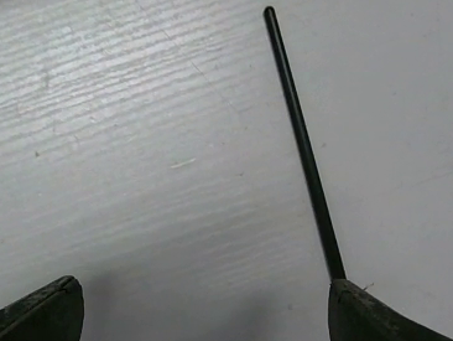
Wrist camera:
How far forward is the thin black stick, measured from the fingertips along where the gripper points?
(a) 9.4 cm (b) 2.3 cm (c) 1.1 cm (d) 4.7 cm
Answer: d
how much to nudge the hand left or right for the thin black stick
(a) right by 5.5 cm (b) left by 5.5 cm
Answer: a
